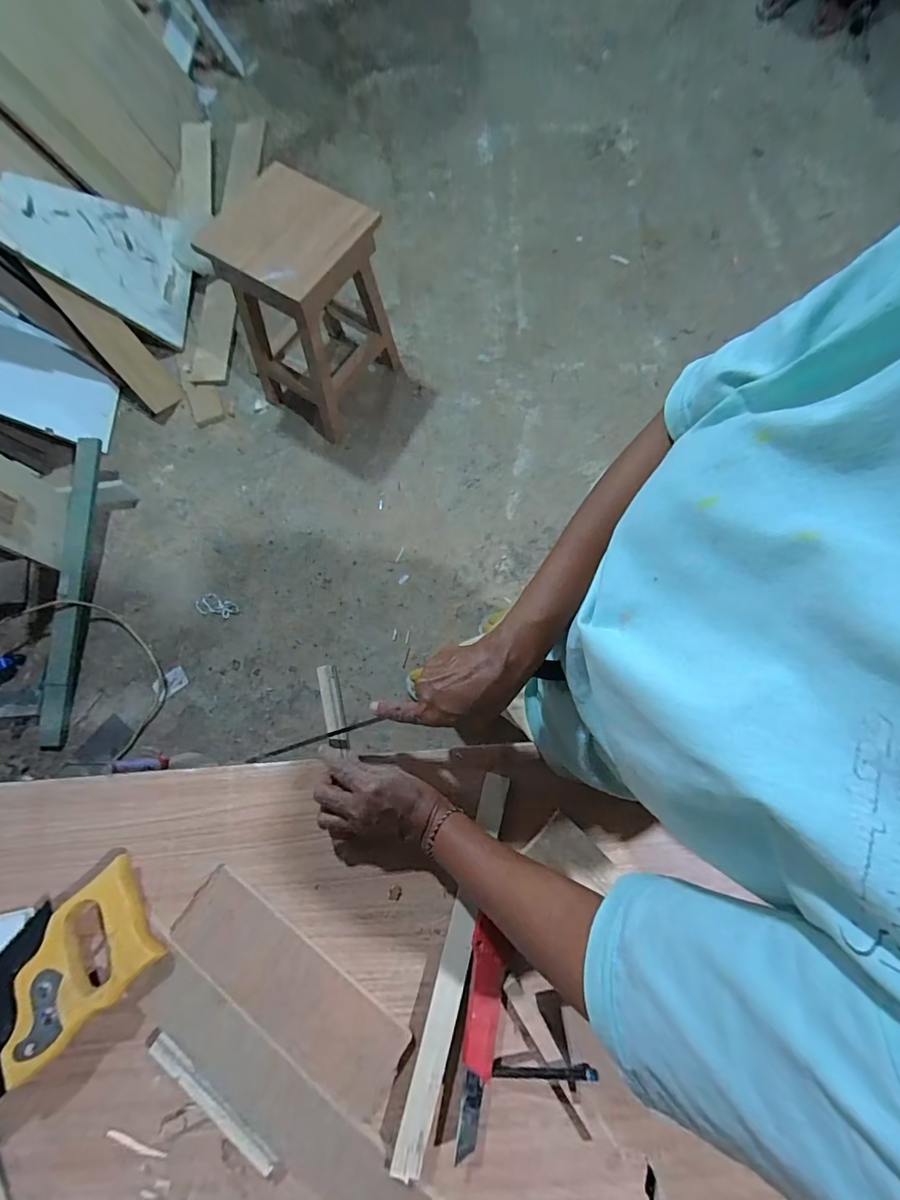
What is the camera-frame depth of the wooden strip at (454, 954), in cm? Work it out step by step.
Edge pixels: (500, 779), (402, 1183)
Real span parallel to the image plane ≈ 37.4 cm
Apparent span = √((500 − 402)² + (1183 − 779)²) = 416 px
Focal length ≈ 470 px
Depth = focal length × real span / apparent span = 470 × 37.4 / 416 = 42.3 cm
